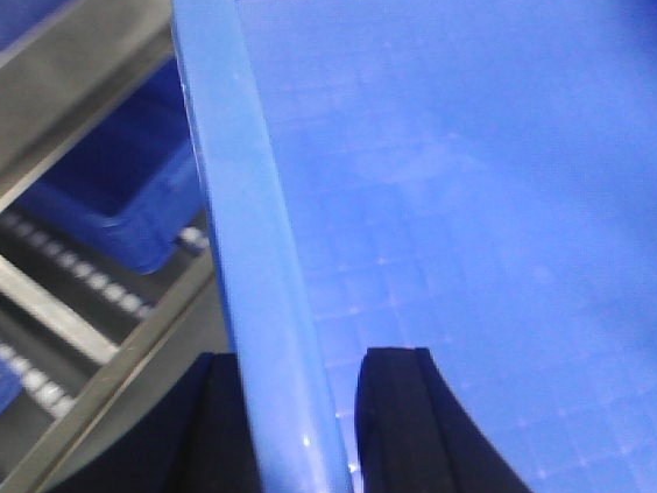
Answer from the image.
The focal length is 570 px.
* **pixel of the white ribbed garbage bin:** No white ribbed garbage bin visible
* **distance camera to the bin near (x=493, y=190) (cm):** 31.7
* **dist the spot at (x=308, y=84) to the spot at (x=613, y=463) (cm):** 23.4
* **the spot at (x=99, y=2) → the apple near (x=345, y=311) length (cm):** Not visible
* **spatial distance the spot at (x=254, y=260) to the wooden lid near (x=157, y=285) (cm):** Wooden lid not visible
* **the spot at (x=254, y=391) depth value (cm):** 10.2
